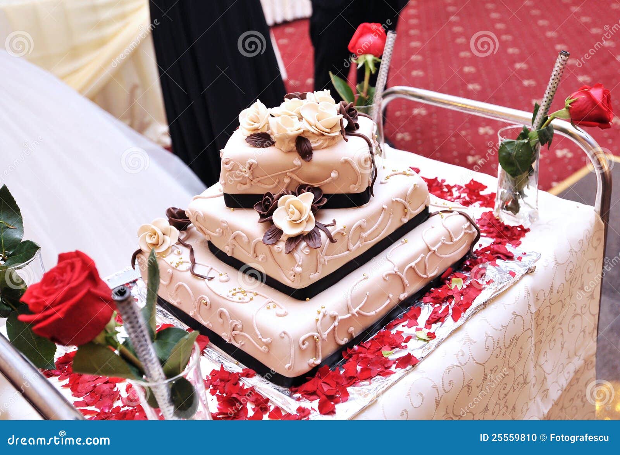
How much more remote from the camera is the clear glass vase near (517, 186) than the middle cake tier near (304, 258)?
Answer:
259 millimeters.
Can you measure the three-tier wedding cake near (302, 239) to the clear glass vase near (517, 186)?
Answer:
415 millimeters.
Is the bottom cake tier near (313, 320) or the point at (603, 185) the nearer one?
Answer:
The bottom cake tier near (313, 320).
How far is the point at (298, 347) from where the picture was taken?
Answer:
987 millimeters.
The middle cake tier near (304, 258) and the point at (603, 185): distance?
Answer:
537 millimeters.
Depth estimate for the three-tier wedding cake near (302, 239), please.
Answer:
1001 millimeters.
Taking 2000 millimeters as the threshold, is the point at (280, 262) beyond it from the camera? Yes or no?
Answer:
No.
